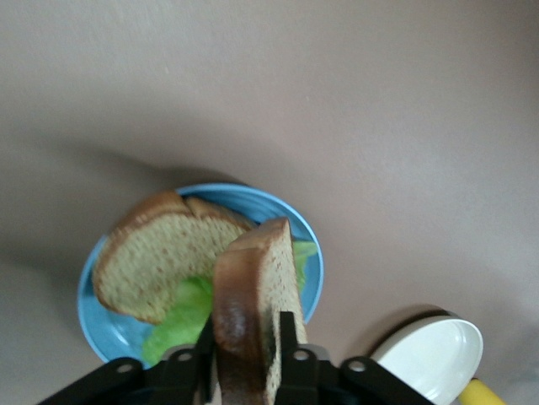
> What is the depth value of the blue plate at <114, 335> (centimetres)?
Looks like 26.6 cm.
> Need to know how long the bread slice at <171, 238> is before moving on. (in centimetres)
About 10.3 cm, I think.
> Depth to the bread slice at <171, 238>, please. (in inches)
I'd estimate 8.6 in.
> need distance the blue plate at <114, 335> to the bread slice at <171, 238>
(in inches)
My estimate is 4.5 in.
